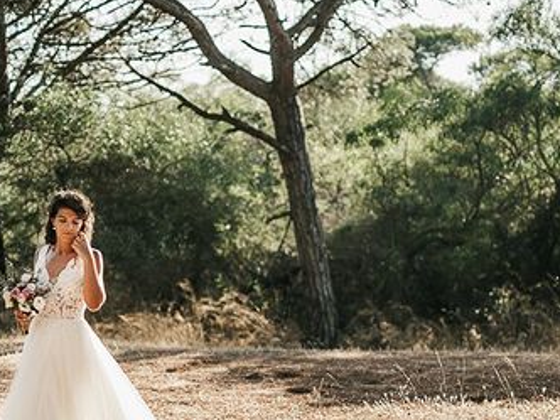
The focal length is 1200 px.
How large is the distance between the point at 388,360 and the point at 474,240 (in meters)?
7.00

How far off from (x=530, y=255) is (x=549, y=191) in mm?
1078

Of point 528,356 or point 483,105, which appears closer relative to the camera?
point 528,356

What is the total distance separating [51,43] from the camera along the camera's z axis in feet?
62.4

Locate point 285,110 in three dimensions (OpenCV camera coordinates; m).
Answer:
(0.08, -1.30, 15.82)

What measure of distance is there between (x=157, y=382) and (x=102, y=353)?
15.9 feet

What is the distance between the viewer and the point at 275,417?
9014mm

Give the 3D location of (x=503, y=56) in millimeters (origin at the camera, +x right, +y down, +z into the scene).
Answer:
(3487, -2391, 18785)

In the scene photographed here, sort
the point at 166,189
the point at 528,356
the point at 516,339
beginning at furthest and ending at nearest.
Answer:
1. the point at 166,189
2. the point at 516,339
3. the point at 528,356

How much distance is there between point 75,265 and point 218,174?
14.2m

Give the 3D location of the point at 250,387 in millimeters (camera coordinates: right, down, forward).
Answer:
(-261, 1565, 10541)

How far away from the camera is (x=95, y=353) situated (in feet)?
20.3

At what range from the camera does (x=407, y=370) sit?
36.1 ft

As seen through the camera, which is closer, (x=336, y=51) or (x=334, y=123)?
(x=336, y=51)

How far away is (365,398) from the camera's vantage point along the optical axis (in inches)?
380

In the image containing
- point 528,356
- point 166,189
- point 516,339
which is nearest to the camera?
point 528,356

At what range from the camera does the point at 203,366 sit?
11891 millimetres

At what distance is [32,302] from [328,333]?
33.1ft

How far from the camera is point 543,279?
18.2 metres

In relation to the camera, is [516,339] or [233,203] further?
[233,203]

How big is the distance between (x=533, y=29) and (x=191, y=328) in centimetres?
693

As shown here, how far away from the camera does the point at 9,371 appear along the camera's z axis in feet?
38.5

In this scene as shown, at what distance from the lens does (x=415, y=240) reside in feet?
62.7
